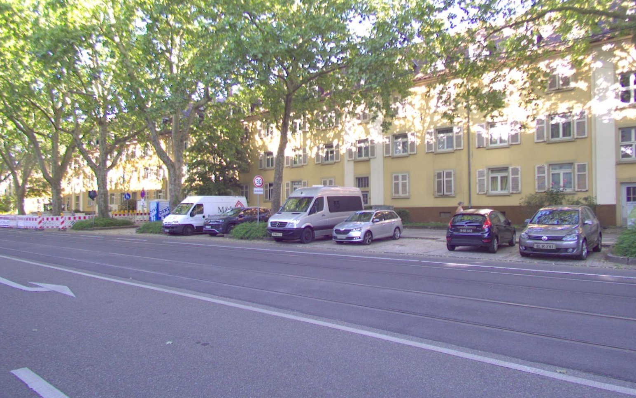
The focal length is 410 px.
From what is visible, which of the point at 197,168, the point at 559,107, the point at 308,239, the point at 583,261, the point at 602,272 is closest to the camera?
the point at 602,272

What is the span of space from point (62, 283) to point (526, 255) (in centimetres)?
1263

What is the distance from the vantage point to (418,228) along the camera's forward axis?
82.6 feet

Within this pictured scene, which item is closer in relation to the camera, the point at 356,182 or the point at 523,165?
the point at 523,165

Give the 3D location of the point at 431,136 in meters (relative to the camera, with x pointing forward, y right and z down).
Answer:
(28.75, 7.93, -4.21)

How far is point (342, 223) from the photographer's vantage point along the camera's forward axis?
18243mm

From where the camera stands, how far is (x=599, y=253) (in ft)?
44.0

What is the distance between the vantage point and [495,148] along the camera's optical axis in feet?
85.5

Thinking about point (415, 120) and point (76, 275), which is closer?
point (76, 275)

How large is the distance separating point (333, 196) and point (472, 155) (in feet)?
39.2

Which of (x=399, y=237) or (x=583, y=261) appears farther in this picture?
(x=399, y=237)

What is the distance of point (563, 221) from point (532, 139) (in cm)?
1409

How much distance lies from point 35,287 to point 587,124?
26.1 m

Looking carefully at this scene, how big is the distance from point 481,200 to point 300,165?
16.1 metres

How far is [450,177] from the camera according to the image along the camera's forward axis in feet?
91.4

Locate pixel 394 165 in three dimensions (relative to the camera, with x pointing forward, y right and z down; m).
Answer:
(30.54, 5.68, -2.39)

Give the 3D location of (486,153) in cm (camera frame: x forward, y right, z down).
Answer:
(2645, 1088, -286)

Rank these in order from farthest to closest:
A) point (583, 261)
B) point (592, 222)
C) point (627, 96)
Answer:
point (627, 96) → point (592, 222) → point (583, 261)

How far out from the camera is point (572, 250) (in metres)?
11.7

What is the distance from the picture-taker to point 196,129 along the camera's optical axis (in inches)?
1433

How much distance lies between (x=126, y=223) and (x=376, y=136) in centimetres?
2207

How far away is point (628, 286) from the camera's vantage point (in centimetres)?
725

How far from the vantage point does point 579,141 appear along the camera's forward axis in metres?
23.3
